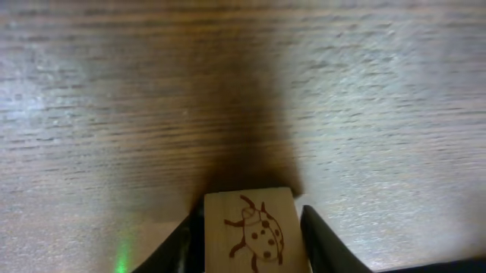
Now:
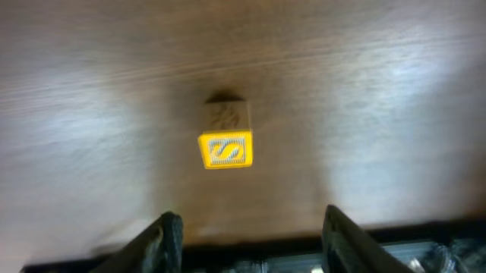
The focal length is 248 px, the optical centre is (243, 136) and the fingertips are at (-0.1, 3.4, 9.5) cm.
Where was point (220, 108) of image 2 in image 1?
[244, 207]
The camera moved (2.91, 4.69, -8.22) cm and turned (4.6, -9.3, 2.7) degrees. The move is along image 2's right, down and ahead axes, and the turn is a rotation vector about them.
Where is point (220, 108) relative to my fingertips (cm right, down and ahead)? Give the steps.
Same point in image 1: (244, 207)
Lens distortion: small
Without the rotation = (244, 207) rotated by (-4.6, 9.3, -2.7) degrees = (289, 229)
Parallax in y = 229 - 108 = 121 px
Pixels from centre = 229 - 136 = 93 px
Depth = (focal length * move down - pixels from centre * move ahead) / parallax = (248 * 4.69 - 93 * (-8.22)) / 121 = (1163.12 - (-764.46)) / 121 = 1927.58 / 121 = 15.9 cm
Right of the camera = (x - centre x) * depth / focal length = (220 - 243) * 15.9 / 248 = -1.5 cm
Down from the camera = (y - centre y) * depth / focal length = (108 - 136) * 15.9 / 248 = -1.8 cm
Offset = (right, down, depth) - fingertips = (-1.5, -1.8, 15.9) - (-0.1, 3.4, 9.5) = (-1.4, -5.2, 6.4) cm
Between the fingers? no
